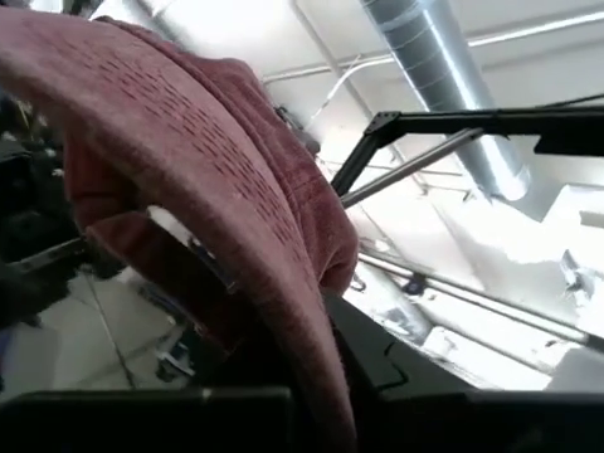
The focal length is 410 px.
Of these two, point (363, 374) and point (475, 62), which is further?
point (475, 62)

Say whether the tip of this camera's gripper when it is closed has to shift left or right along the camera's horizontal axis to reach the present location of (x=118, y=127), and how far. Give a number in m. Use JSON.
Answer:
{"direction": "left", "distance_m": 0.031}

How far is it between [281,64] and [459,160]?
1793mm

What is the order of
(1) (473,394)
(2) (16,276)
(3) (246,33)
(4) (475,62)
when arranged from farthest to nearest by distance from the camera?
1. (3) (246,33)
2. (4) (475,62)
3. (2) (16,276)
4. (1) (473,394)

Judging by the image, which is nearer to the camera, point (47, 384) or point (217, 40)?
point (47, 384)

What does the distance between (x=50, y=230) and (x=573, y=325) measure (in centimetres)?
312.6

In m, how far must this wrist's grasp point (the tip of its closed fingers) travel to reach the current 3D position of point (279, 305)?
0.042

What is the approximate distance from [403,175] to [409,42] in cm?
138.2

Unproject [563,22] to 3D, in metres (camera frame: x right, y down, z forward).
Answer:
(1.188, -0.936, 1.973)

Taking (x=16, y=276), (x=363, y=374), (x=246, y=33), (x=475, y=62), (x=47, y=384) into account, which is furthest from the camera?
(x=246, y=33)

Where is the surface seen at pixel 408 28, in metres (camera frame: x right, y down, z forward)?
(0.464, -0.876, 1.849)

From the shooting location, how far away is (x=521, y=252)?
2.989 meters

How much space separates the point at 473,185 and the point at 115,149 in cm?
286.2

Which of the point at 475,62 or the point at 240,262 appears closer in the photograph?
the point at 240,262

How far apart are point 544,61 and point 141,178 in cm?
260.4

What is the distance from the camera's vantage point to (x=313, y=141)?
13.804 feet

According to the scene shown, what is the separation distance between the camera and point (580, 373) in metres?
2.644

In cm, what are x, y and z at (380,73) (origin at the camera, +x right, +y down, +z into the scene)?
(54.4, -107.6, 293.4)

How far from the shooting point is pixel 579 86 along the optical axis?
2.199m

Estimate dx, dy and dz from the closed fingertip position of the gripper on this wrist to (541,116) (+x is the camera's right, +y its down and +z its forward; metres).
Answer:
(0.344, -0.179, 0.510)

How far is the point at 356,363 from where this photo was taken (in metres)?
0.068

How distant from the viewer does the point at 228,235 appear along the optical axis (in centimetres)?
6.8

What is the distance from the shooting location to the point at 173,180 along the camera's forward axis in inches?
2.62

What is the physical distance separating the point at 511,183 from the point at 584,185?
0.569 meters

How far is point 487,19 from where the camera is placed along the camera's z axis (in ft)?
7.124

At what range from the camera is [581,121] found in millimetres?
580

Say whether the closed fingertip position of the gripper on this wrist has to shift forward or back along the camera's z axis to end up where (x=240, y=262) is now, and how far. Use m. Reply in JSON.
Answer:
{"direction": "back", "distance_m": 0.042}
